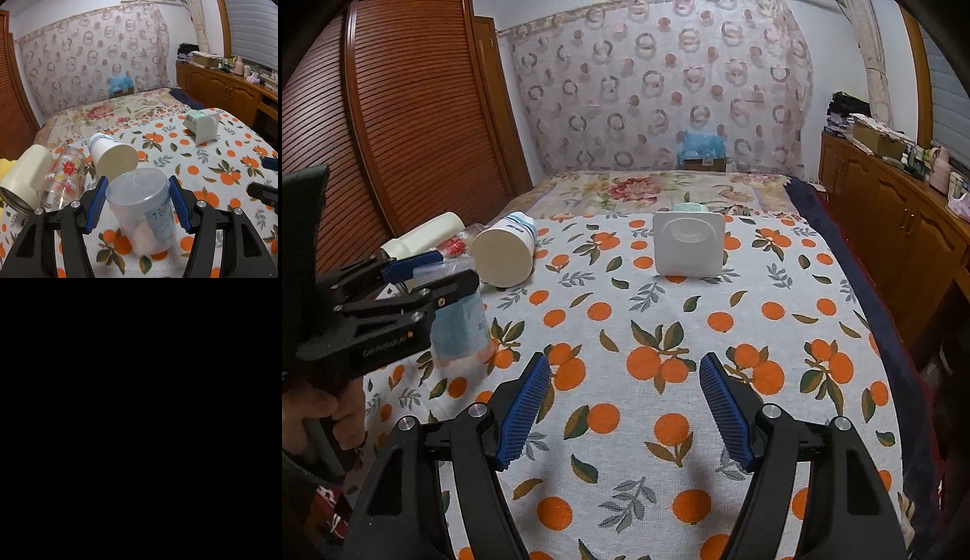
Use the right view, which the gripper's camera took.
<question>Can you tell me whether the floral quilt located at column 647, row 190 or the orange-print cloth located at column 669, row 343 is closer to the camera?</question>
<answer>the orange-print cloth</answer>
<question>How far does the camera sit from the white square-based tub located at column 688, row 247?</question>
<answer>around 23cm</answer>
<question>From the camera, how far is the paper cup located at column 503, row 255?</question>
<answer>around 25cm</answer>
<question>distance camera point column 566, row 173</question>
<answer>around 140cm</answer>
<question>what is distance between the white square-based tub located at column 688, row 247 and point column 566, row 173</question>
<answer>around 138cm</answer>
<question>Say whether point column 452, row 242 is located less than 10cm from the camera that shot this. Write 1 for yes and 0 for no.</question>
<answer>0</answer>
